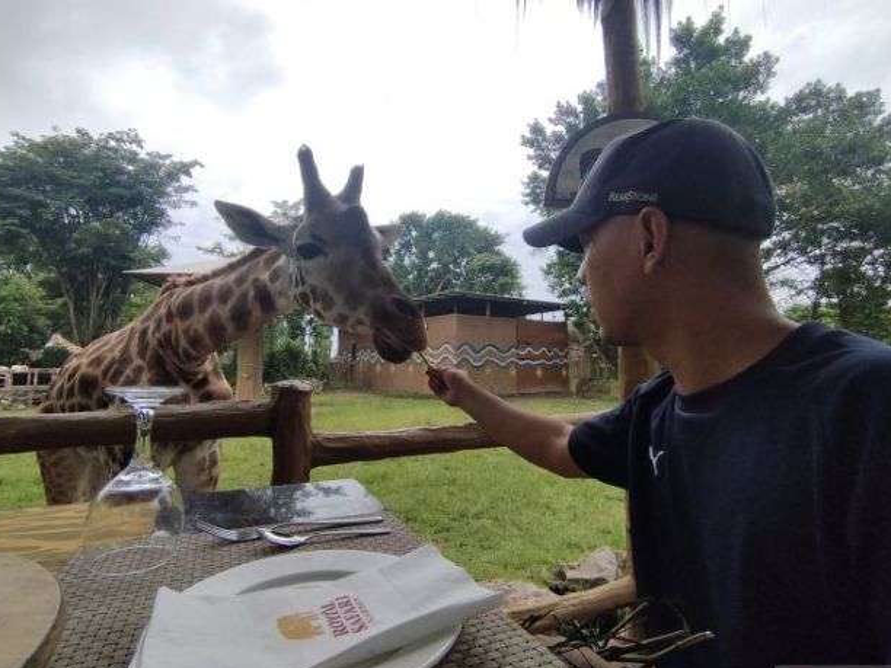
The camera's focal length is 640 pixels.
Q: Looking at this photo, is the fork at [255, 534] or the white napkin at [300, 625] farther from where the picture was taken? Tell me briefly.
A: The farther one is the fork.
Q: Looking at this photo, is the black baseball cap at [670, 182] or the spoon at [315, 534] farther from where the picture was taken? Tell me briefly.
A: The farther one is the spoon.
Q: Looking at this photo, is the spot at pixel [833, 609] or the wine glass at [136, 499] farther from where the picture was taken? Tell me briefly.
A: The farther one is the wine glass at [136, 499].
